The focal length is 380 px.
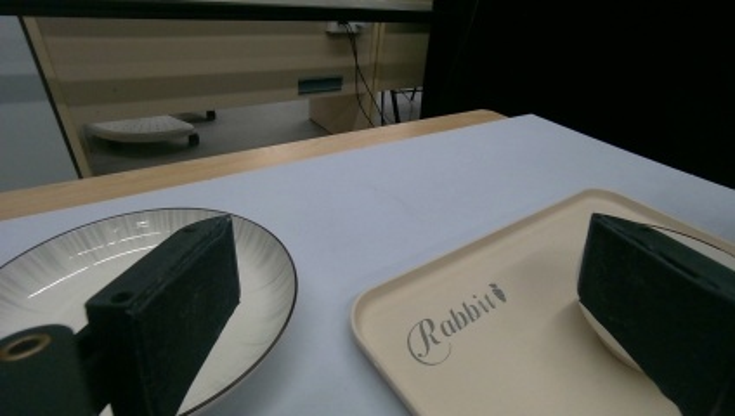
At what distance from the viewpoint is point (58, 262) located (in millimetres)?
248

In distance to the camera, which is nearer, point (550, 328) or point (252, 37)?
point (550, 328)

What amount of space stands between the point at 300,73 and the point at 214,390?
1.407 metres

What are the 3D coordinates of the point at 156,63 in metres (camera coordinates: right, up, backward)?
(-0.651, 0.448, -1.153)

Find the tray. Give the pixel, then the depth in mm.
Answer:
[520, 286], 303 mm

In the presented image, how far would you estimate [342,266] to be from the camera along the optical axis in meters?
0.307

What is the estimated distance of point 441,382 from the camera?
22.5cm

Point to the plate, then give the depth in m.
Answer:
[104,252], 0.266 m

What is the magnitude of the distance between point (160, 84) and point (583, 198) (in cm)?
124.7

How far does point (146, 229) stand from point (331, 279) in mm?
146

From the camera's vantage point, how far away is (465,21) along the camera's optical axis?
4.156 ft

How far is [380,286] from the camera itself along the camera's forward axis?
10.78 inches

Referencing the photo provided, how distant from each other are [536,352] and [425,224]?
0.154 m

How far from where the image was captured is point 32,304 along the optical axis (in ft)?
0.748

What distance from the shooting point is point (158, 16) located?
0.888 meters

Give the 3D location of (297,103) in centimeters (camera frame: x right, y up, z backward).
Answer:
(-44.6, 66.5, -237.7)

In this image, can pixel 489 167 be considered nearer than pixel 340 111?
Yes

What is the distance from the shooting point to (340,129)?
1941mm

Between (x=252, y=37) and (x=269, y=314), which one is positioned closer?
(x=269, y=314)
